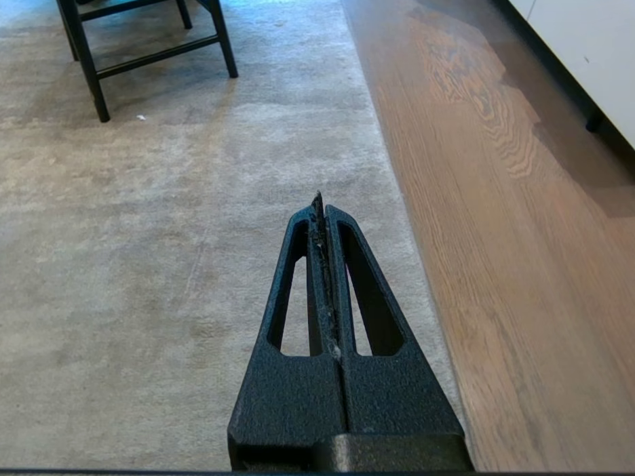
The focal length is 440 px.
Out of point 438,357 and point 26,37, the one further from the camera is point 26,37.
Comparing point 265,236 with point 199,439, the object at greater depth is point 265,236.
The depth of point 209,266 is 0.894 meters.
